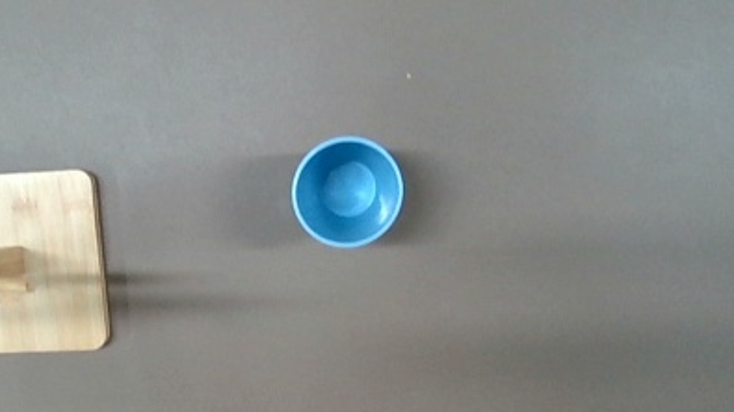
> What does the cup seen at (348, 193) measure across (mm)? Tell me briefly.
In reality, the cup seen at (348, 193) is 87mm wide.
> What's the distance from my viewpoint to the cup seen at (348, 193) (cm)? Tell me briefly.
The estimated depth of the cup seen at (348, 193) from the camera is 60.8cm.
